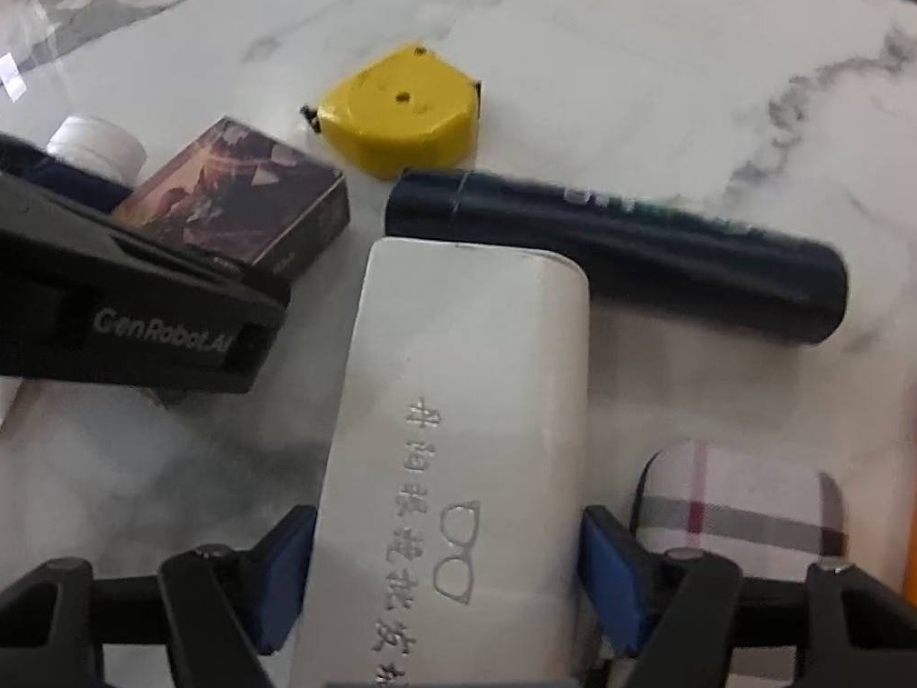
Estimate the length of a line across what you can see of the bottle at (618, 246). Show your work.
Actual size ≈ 2.8 cm
Opposite edges: (606, 302), (628, 201)
Size in pixels = √((628 − 606)² + (302 − 201)²) = 103 px
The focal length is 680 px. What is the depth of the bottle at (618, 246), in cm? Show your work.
Distance from the camera = focal length × actual size ÷ size in pixels = 680 × 2.8 ÷ 103 = 18.5 cm
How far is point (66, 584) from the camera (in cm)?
8.4
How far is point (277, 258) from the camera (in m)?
0.18
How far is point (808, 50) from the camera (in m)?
0.28
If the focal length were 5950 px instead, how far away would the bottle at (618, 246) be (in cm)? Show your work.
Distance from the camera = focal length × actual size ÷ size in pixels = 5950 × 2.8 ÷ 103 = 161.7 cm
